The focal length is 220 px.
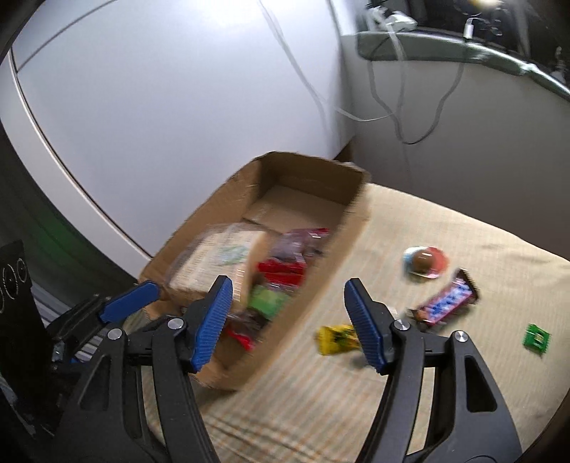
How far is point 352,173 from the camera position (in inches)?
9.08

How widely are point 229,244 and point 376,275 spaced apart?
0.505 feet

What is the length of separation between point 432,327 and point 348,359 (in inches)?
3.18

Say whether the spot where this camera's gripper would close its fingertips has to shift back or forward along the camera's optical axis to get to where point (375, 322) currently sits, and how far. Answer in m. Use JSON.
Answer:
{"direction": "back", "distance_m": 0.054}

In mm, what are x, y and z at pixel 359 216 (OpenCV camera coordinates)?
(76, -9, 218)

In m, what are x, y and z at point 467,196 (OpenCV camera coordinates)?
(0.516, -0.081, 0.462)

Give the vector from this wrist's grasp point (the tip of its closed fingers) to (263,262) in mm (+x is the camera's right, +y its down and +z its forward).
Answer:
(-24, 0, 85)

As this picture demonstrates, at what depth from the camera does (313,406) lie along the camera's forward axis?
14.2cm

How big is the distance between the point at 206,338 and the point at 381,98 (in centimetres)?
59.9

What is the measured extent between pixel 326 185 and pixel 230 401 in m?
0.275

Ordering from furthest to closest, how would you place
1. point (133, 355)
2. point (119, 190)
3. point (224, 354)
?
point (119, 190), point (224, 354), point (133, 355)

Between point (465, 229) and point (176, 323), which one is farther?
point (465, 229)

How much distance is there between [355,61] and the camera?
1.383ft

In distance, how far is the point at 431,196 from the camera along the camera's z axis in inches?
21.90

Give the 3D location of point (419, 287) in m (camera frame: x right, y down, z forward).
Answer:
(0.133, 0.062, 0.183)

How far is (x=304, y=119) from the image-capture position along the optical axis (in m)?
0.429

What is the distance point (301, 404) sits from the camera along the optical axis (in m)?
0.145

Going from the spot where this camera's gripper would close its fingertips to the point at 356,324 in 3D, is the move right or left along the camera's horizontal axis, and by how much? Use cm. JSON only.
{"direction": "right", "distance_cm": 3.1}

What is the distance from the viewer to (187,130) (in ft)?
0.858

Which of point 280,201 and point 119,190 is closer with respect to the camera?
point 119,190

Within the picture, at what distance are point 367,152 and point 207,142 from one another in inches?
20.00

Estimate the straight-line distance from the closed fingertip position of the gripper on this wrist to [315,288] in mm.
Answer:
65

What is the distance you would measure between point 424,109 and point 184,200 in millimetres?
553

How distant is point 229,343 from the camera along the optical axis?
19.7cm

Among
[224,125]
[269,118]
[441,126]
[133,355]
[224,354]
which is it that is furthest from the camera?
[441,126]

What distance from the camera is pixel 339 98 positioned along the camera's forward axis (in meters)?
0.489

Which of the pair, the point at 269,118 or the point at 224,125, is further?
the point at 269,118
